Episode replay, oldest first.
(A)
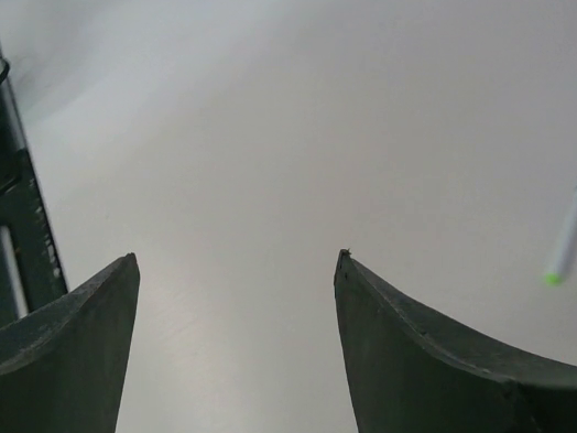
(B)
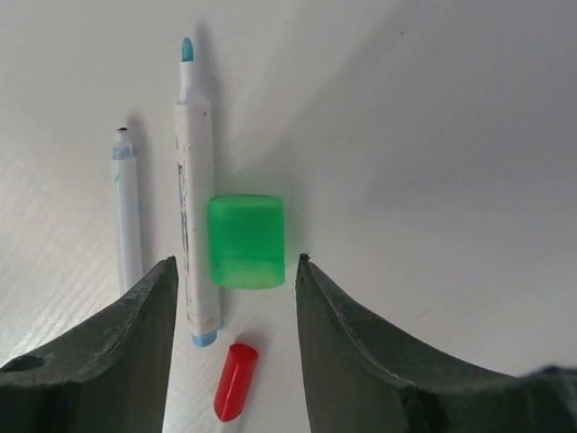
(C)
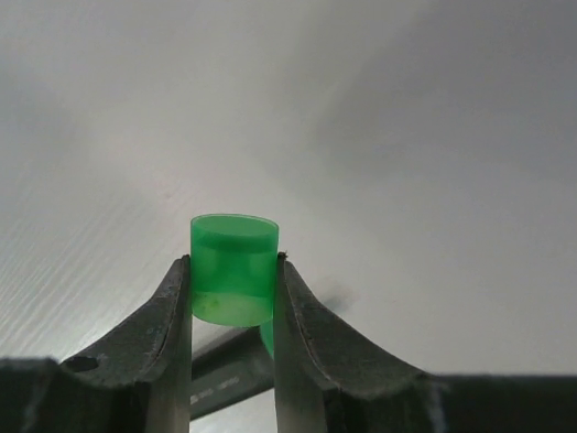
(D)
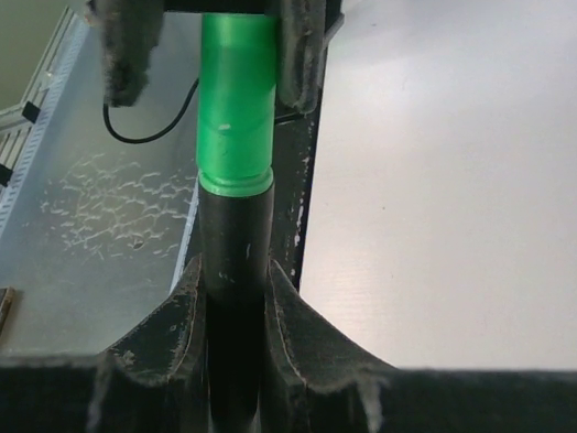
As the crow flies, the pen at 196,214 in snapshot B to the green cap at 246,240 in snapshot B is 0.02 m.
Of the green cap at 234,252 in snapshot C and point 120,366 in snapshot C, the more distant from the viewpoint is the green cap at 234,252 in snapshot C.
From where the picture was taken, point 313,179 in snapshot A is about 0.42 m away.
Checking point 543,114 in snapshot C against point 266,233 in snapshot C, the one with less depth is point 266,233 in snapshot C.
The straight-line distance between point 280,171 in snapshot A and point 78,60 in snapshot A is 0.32 m.
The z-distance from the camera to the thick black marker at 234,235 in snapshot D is 0.10 m.
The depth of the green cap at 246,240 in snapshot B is 0.17 m.
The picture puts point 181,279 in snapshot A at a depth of 0.43 m.
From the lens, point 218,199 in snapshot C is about 0.19 m away.
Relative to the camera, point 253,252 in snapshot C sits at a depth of 0.13 m.
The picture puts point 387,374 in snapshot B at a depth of 0.07 m.
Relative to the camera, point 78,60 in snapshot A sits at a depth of 0.56 m.
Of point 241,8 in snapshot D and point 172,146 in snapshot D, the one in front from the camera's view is point 241,8 in snapshot D.
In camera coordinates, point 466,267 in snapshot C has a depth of 0.18 m.
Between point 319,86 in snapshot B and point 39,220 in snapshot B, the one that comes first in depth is point 319,86 in snapshot B.
